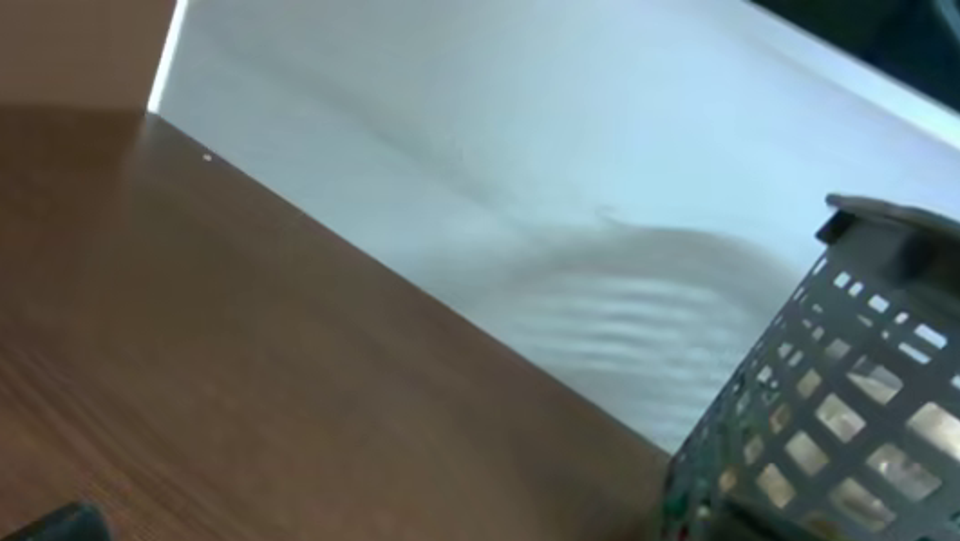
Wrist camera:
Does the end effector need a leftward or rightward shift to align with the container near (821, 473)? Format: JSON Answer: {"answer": "right"}
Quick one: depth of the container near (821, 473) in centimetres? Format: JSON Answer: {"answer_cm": 26.8}
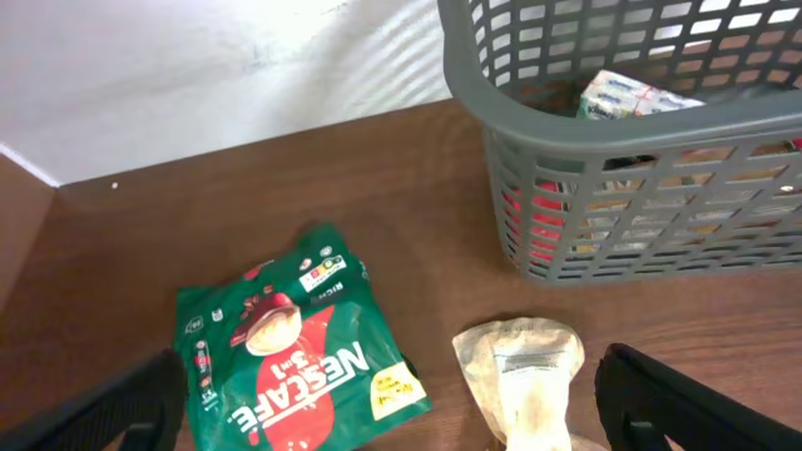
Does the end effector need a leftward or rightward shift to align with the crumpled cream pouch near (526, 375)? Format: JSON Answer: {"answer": "right"}
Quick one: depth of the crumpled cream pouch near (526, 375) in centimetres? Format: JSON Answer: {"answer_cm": 34.1}
